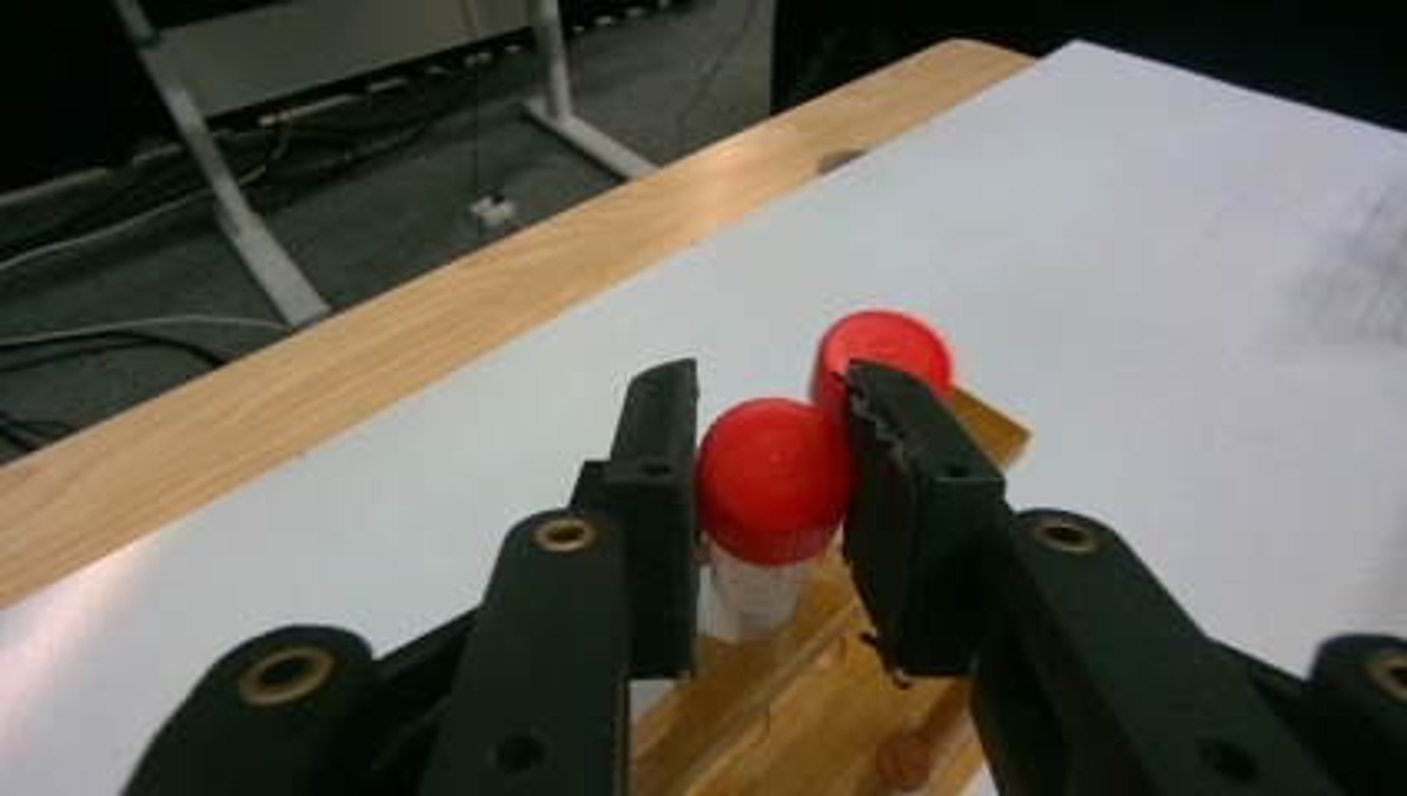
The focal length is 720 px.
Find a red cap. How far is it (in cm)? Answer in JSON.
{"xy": [774, 456], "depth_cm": 8.6}
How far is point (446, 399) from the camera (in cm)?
28.6
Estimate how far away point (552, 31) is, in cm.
158.2
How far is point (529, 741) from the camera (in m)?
0.049
